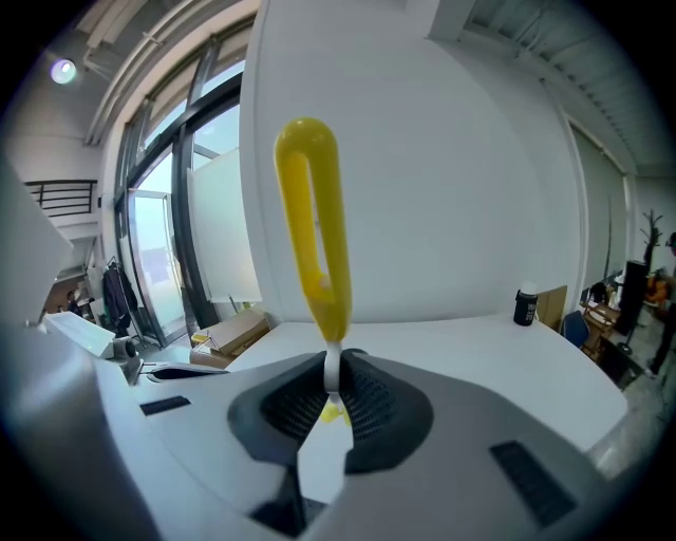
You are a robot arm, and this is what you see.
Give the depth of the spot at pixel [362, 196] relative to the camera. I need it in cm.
59.6
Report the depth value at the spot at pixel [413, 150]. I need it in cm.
51.3
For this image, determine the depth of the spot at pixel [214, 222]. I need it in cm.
107.0
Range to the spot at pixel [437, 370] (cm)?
34.2
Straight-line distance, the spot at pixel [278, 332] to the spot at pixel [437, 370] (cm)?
63.0
